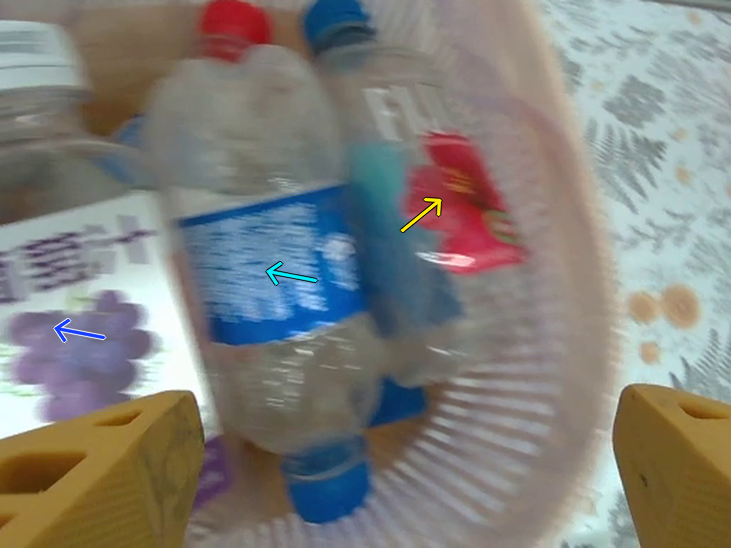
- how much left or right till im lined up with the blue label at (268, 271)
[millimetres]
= left 41
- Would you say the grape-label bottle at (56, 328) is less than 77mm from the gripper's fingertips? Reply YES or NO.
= NO
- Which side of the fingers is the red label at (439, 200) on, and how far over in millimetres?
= right 11
